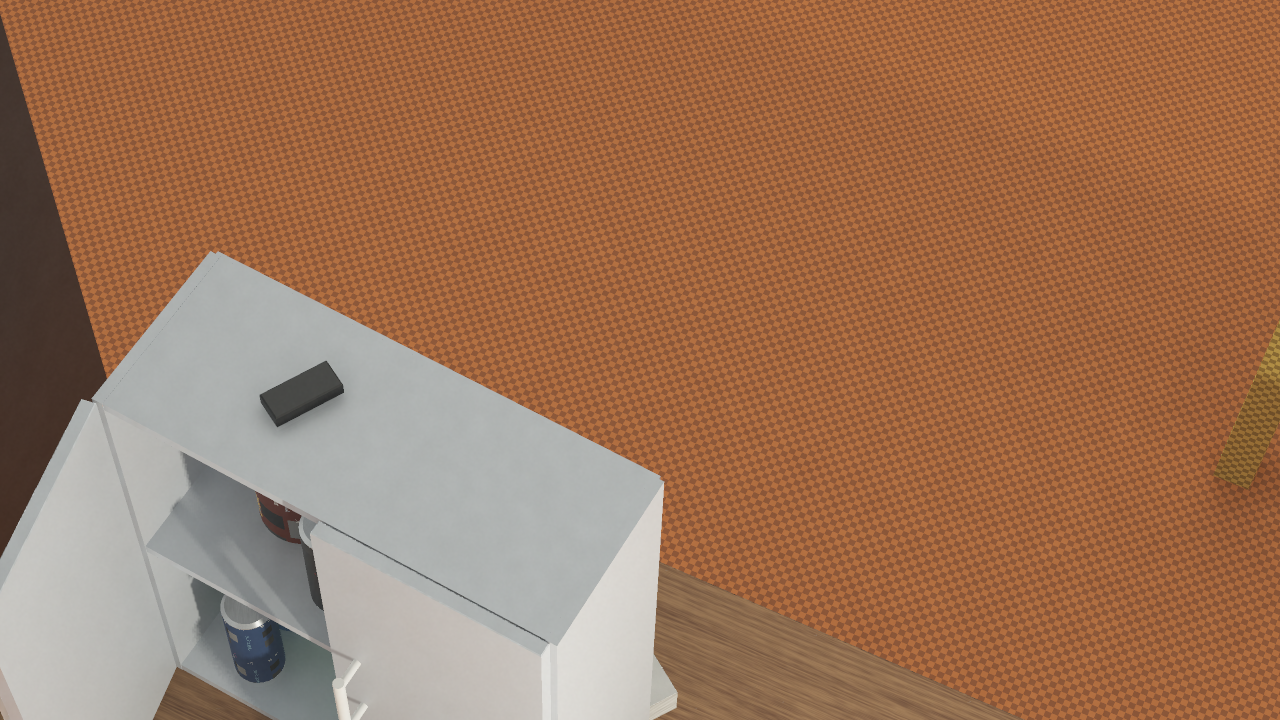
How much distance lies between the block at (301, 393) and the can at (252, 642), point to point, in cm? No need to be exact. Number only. 45
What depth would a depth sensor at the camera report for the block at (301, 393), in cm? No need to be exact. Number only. 221
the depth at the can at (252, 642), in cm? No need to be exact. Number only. 257
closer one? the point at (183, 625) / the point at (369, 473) point at (369, 473)
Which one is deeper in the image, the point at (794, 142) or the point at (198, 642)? point at (794, 142)
